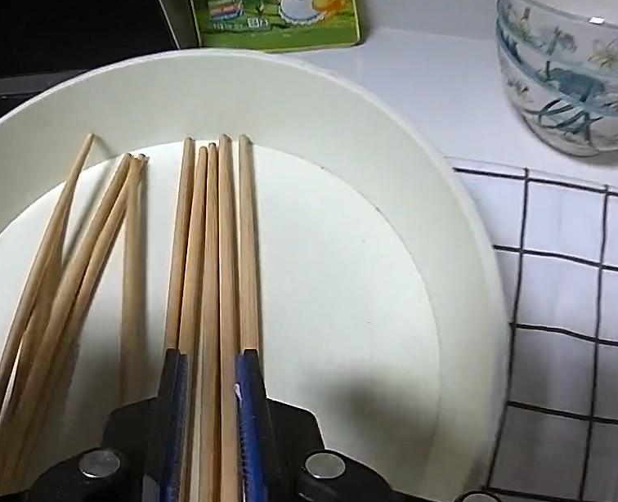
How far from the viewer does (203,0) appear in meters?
0.34

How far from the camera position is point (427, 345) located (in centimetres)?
20.5

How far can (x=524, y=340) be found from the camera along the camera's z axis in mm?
224

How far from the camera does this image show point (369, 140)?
0.720 ft

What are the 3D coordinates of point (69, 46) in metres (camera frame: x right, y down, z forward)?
(-0.190, -0.171, 0.353)

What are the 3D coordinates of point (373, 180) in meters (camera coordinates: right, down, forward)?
(0.031, -0.033, 0.234)

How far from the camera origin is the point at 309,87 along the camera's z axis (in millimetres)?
226

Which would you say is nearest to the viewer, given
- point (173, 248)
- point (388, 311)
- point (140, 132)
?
point (388, 311)

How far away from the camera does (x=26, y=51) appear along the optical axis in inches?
14.34

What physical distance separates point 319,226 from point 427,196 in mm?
64

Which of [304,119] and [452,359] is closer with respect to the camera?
[452,359]

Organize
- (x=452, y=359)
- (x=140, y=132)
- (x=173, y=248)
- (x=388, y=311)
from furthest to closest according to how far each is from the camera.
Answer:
(x=140, y=132), (x=173, y=248), (x=388, y=311), (x=452, y=359)

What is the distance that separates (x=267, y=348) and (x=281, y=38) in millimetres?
245

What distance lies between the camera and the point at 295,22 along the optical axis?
343mm

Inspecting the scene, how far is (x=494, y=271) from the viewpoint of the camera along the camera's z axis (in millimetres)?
158

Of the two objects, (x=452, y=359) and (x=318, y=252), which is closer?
(x=452, y=359)

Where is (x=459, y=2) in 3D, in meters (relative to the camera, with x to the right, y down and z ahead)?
(0.120, -0.182, 0.333)

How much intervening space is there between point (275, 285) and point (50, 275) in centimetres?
12.1

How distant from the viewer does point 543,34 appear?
216 mm

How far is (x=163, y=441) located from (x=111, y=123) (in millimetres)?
229

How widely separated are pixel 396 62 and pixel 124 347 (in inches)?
10.60

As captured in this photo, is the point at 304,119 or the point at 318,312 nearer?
the point at 318,312

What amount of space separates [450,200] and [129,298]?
15.0cm
